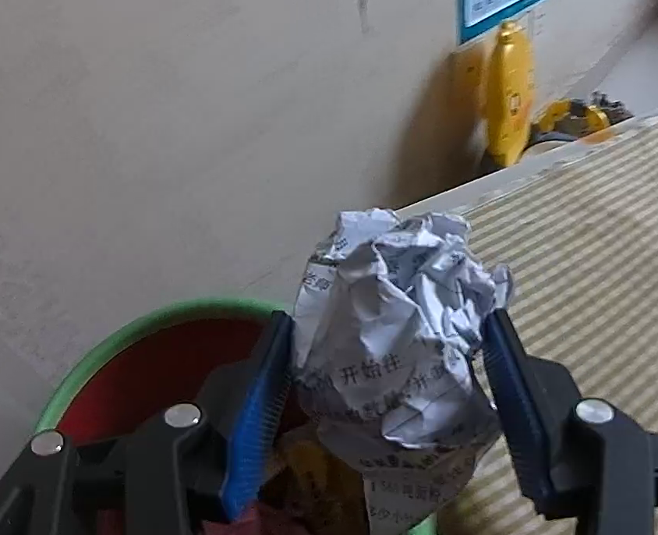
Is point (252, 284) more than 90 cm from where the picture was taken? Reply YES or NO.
NO
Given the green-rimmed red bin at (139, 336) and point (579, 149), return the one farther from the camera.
point (579, 149)
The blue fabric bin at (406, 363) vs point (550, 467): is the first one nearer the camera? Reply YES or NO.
I'd need a view that shows the blue fabric bin, and this one doesn't.
